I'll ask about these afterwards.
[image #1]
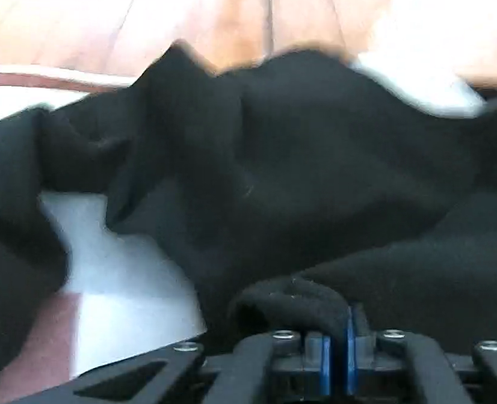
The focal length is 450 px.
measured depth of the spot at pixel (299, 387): 100 millimetres
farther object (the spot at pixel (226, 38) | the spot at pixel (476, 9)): the spot at pixel (476, 9)
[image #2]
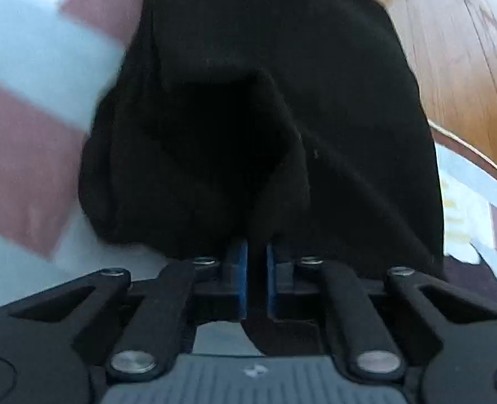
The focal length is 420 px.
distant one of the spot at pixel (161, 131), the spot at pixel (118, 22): the spot at pixel (118, 22)
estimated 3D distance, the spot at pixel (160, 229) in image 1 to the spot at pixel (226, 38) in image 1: 245 millimetres
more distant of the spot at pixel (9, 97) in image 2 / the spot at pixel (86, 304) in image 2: the spot at pixel (9, 97) in image 2
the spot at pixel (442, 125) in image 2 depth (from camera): 376 millimetres
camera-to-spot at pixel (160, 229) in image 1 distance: 204 millimetres
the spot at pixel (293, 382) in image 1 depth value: 99 millimetres
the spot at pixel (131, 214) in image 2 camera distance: 161 millimetres
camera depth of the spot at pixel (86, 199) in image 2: 169 millimetres
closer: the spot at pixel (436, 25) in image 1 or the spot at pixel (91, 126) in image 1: the spot at pixel (91, 126) in image 1
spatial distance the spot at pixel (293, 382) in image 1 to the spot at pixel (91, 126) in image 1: 179 millimetres
